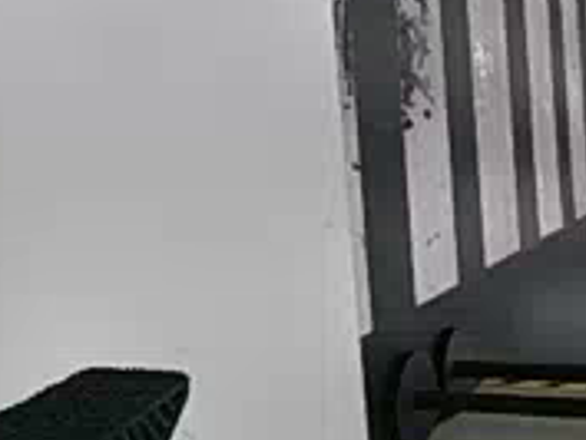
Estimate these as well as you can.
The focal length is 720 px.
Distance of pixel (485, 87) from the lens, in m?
About 3.20m from the camera.

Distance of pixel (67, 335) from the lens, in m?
It's roughly 0.40m from the lens.

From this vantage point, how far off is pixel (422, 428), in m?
2.44m or so.

